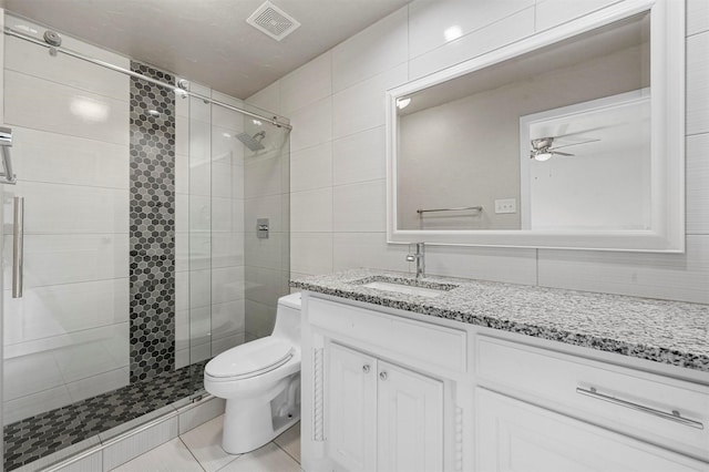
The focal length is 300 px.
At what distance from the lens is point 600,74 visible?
3.66 feet

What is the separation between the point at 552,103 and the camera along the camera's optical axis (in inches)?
48.3

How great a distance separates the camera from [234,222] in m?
2.33

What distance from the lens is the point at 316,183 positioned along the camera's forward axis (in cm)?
215

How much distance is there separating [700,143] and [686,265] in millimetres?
386

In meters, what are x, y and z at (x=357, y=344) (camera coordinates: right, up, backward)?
(0.01, -0.43, -1.19)

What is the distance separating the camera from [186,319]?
7.17ft

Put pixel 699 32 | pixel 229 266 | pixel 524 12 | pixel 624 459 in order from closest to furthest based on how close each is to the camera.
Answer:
pixel 624 459 < pixel 699 32 < pixel 524 12 < pixel 229 266

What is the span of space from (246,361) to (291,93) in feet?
6.31

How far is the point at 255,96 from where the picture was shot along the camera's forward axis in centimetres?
267

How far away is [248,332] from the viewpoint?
2.39 meters

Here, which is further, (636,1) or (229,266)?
(229,266)

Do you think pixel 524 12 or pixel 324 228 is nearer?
pixel 524 12

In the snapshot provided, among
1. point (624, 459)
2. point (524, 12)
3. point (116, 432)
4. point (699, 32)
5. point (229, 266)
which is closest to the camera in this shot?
point (624, 459)

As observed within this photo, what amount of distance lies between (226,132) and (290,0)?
3.25 feet

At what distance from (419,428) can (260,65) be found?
8.05 ft

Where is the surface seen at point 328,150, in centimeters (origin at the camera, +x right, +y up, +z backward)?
(-18, 59, -206)

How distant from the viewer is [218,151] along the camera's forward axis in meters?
2.23

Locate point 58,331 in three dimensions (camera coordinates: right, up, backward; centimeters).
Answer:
(-171, -55, -174)

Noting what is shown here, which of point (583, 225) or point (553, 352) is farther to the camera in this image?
point (583, 225)

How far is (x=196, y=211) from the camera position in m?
2.12

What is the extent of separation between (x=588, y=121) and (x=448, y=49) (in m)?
0.75

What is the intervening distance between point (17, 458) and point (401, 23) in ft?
9.31
